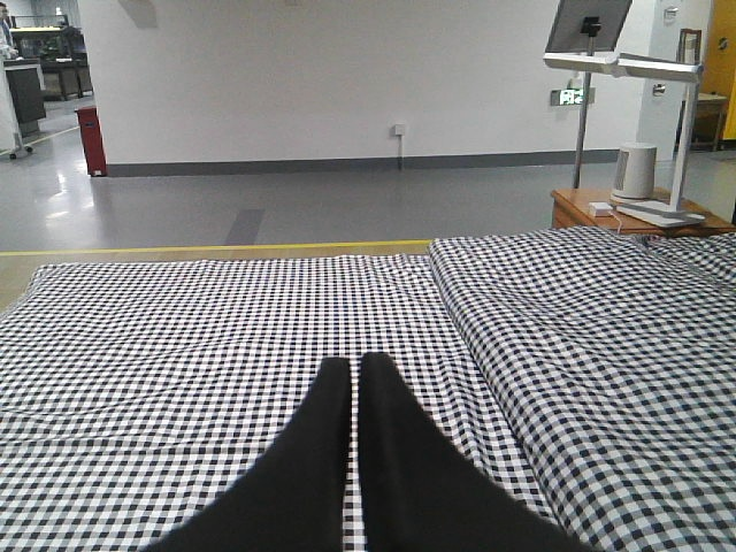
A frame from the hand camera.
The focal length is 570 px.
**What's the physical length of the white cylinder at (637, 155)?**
17.7 cm

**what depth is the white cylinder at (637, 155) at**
181.1 cm

